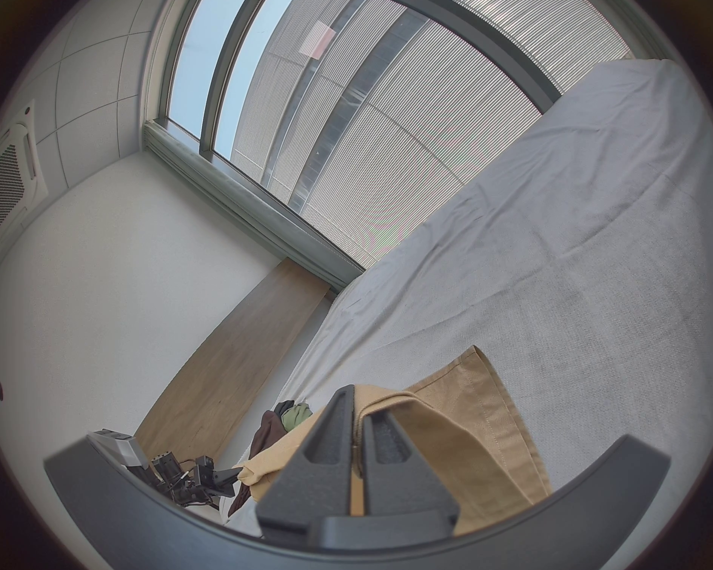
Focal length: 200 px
depth of the surface at (x=436, y=379)
[centimetres] Just the number. 22.7
Tell me how far into the scene the surface at (x=347, y=352) sits, measured from the camera. [centimetres] Just the number. 54.7
What distance is there between the surface at (x=292, y=254) and the surface at (x=481, y=225) in centimetres? Just the number. 116.6
Estimate depth: the surface at (x=292, y=254). [centimetres] Just the number. 129.9
distance from camera to the surface at (x=219, y=241) in centimetres? Just the number. 119.9
Is the distance from the camera to the surface at (x=481, y=225) smaller than the distance from the camera to the surface at (x=389, y=114)? yes
Need depth of the surface at (x=207, y=418) from the camera. [centimetres] Just the number. 65.2
